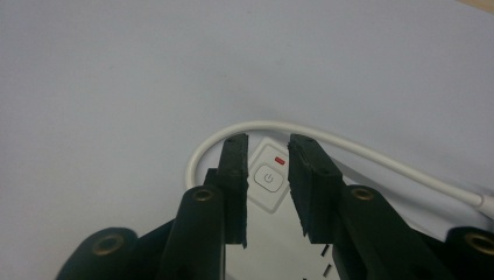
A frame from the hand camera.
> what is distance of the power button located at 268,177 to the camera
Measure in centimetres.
16.1 cm
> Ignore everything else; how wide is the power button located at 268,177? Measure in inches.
0.5 in
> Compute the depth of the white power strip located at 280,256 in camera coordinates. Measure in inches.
5.9 in
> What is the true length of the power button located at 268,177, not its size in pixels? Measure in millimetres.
17 mm
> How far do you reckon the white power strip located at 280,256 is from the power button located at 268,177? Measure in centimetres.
4.6 cm
